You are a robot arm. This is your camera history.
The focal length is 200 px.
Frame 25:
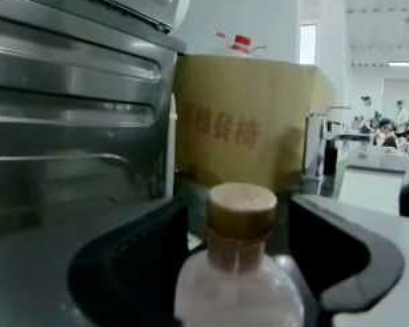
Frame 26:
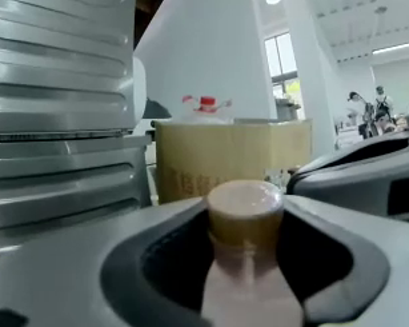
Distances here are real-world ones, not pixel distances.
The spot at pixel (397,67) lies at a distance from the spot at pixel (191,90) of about 499.4 centimeters.
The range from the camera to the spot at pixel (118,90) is 49.1 centimeters.
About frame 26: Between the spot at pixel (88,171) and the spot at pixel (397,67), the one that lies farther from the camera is the spot at pixel (397,67).
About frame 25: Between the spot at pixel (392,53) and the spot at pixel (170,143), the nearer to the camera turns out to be the spot at pixel (170,143).
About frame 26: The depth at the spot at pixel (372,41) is 278.1 centimeters.
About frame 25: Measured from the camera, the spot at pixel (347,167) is 55.0 centimeters away.
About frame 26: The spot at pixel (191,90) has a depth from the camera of 138.0 centimeters.
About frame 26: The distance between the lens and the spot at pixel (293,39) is 160.4 centimeters.
